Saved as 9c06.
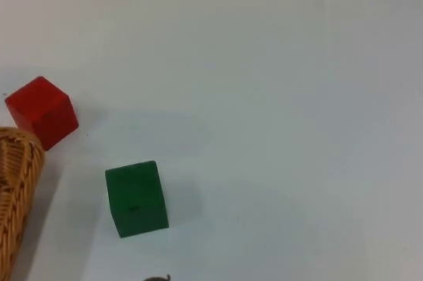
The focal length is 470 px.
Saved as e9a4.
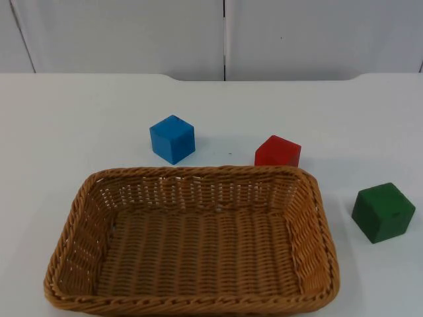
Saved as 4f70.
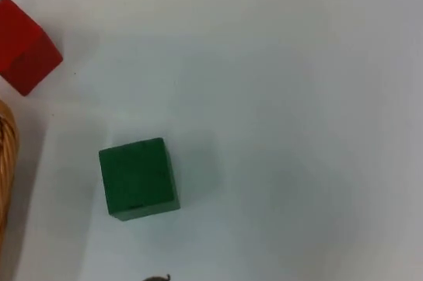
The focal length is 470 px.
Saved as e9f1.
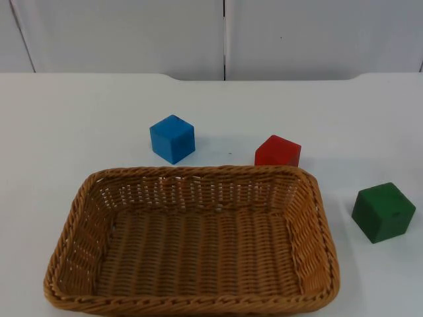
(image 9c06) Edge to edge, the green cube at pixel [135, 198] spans 0.048 metres.
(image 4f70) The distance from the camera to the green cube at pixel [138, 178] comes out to 0.343 metres.
